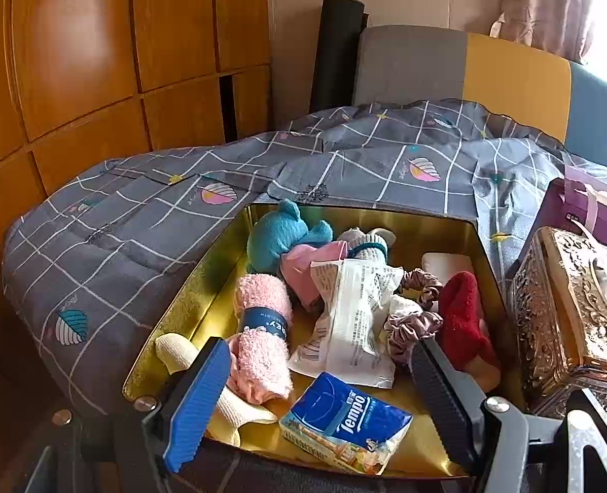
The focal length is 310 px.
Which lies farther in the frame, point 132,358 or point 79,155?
point 79,155

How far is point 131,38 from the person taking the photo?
660 mm

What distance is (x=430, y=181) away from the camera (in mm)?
528

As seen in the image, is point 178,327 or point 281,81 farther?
point 281,81

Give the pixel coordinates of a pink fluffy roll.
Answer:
[261, 333]

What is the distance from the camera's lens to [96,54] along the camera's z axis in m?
0.58

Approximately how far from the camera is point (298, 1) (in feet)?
3.61

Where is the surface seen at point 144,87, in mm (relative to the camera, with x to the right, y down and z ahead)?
(-494, -489, 782)

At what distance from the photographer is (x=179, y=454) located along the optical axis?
0.06 metres

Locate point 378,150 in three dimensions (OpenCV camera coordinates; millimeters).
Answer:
(134, -175, 539)

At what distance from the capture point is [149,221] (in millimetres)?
461

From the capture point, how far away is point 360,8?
0.96 m

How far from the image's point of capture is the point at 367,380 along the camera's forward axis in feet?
0.73

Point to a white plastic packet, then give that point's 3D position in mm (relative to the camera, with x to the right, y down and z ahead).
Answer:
[353, 313], at (38, 51, 231)

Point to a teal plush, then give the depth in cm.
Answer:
(282, 237), 31.2 cm

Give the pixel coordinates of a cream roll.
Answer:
(226, 402)

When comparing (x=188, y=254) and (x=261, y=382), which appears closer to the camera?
(x=261, y=382)

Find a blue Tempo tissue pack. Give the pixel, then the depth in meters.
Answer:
[345, 420], 0.175 meters

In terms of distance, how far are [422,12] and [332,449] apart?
138.3cm

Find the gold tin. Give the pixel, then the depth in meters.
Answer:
(206, 288), 0.302 meters

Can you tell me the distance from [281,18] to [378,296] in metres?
1.46

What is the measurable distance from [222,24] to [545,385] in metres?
1.34

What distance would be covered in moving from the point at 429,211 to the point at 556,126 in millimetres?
767
